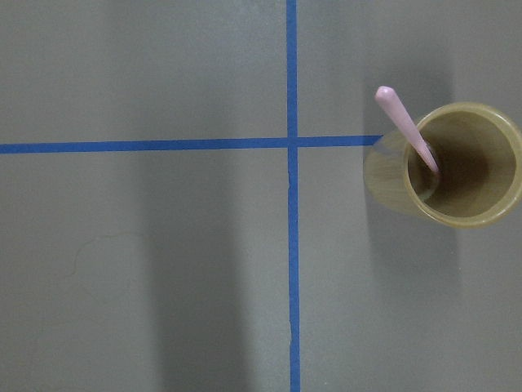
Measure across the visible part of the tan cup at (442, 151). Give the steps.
Physical span ≈ 7.4 cm
Opposite edges: (442, 107), (442, 223)
Apparent span = 223 - 107 = 116 px
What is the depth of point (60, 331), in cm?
39.6
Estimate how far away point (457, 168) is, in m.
0.328
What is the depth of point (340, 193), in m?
0.373
